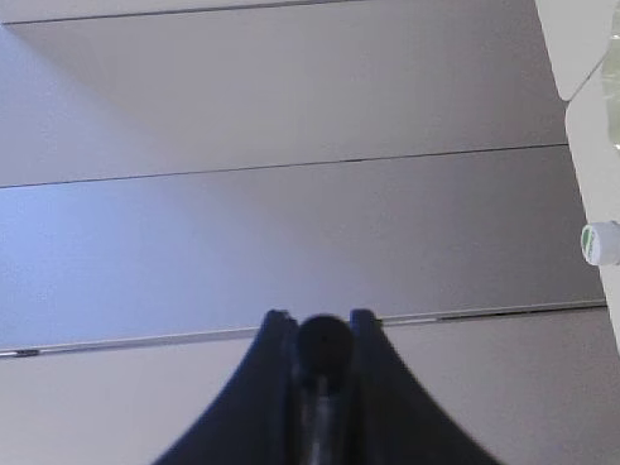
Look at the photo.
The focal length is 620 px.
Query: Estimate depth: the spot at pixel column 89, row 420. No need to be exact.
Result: 1.3 m
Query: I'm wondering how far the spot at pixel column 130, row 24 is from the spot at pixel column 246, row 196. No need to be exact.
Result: 0.5 m
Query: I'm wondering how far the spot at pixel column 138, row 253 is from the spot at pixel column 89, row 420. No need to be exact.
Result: 0.3 m
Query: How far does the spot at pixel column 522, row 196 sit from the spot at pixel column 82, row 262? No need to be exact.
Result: 1.0 m
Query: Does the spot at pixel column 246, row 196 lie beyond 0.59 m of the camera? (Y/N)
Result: Y
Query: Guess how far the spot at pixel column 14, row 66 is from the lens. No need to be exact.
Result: 1.5 m
